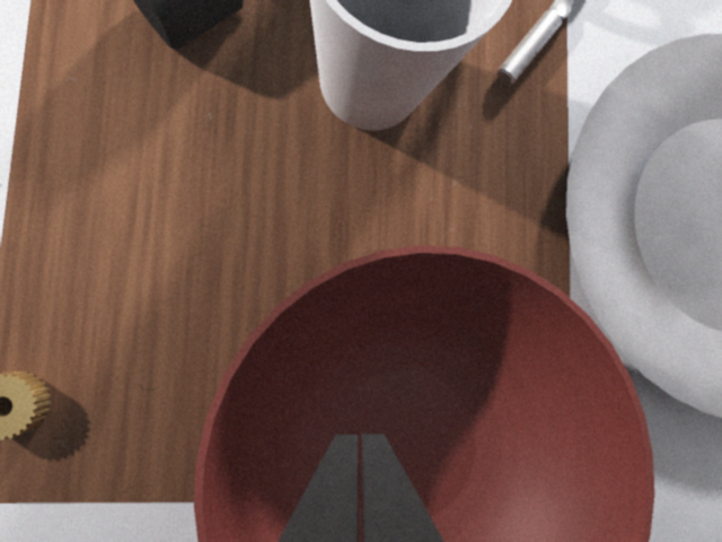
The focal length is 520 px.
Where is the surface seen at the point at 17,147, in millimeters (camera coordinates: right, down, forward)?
(-167, -60, 253)

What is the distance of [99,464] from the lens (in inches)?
9.52

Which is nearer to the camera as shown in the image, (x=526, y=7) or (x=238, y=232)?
(x=238, y=232)

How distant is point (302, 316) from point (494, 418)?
11.6 cm

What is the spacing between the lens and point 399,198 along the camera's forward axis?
0.907 ft

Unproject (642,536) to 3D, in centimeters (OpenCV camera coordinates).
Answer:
(11.2, 10.6, 20.8)

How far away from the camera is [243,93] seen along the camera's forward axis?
10.68 inches

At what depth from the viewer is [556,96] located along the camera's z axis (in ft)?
0.971

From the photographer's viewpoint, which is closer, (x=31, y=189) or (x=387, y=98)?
(x=387, y=98)

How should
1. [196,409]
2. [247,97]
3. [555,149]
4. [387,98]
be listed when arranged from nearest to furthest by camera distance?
[387,98], [196,409], [247,97], [555,149]

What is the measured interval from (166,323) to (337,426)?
0.097 meters

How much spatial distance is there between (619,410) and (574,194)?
0.368 feet

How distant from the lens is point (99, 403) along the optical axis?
245 millimetres

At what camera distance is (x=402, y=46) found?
0.580ft

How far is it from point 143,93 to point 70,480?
189mm

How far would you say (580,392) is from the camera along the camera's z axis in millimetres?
236

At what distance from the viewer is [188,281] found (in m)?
0.257
